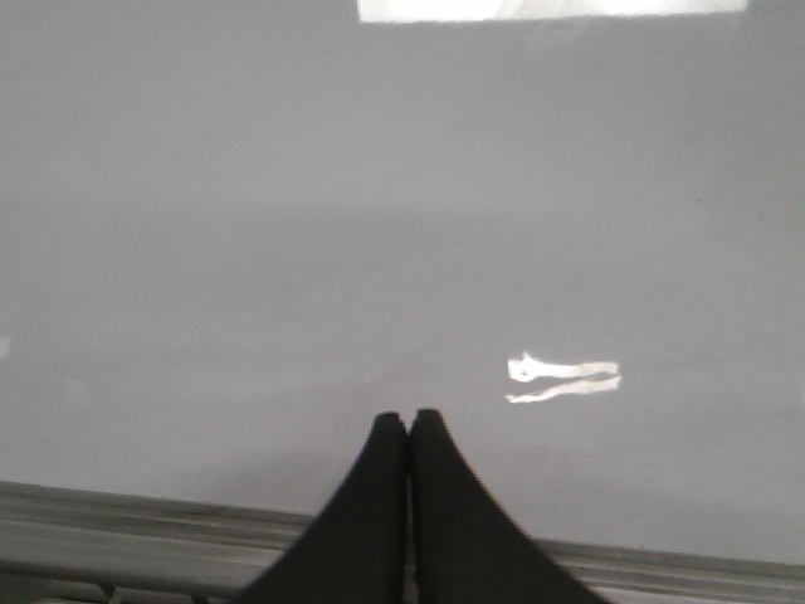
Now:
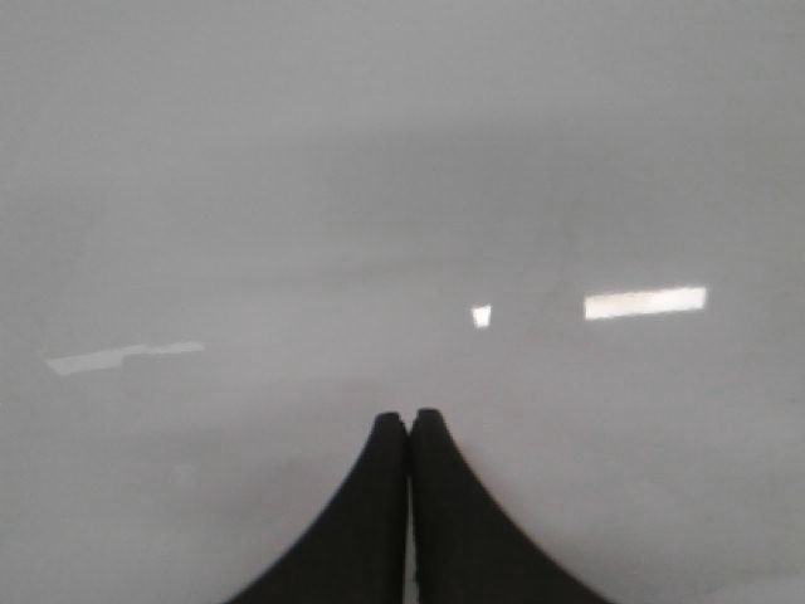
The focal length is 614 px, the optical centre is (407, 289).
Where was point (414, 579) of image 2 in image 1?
on the gripper
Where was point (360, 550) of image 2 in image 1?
on the gripper
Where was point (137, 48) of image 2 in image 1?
out of view
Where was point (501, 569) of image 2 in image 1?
on the gripper
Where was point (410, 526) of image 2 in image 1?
on the gripper
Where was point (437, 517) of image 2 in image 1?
on the gripper
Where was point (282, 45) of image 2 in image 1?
out of view
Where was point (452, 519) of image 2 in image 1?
on the gripper
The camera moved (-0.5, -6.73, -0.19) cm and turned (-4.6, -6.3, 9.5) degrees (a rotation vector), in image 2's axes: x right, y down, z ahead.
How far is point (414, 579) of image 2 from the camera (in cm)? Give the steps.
Same point in image 1: it moves with the camera, so can't triangulate
Depth by eye ~ 9.3 cm
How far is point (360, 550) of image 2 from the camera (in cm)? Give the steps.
Same point in image 1: it moves with the camera, so can't triangulate
Depth by eye ~ 7.1 cm
